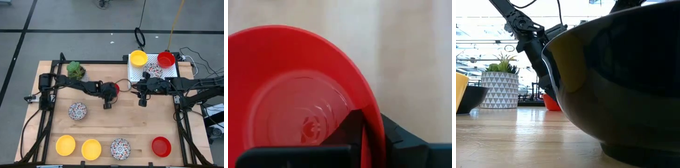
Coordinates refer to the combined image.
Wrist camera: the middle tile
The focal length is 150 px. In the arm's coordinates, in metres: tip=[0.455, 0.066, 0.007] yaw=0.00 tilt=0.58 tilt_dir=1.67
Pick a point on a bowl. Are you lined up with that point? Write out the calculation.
Bowl: pixel (332, 70)
Spot straight below the gripper: (361, 111)
Gap right in the picture ~ -0.020 m
Gap up in the picture ~ 0.029 m
Picture right, in the arm's axes = (cos(yaw), sin(yaw)) = (cos(0.00), sin(0.00)) = (1.000, 0.000)
Picture up, in the arm's axes = (-sin(yaw), cos(yaw)) = (0.000, 1.000)
Move = gap right * picture right + gap up * picture up = -0.020 * (1.000, 0.000) + 0.029 * (0.000, 1.000) = (-0.020, 0.029) m
Target = tip + move = (0.455, 0.066) + (-0.020, 0.029) = (0.435, 0.095) m
Length of the move = sqrt((-0.020)**2 + 0.029**2) = 0.035 m
Lined up (within 0.02 m)? 0.035 >= 0.02, so no
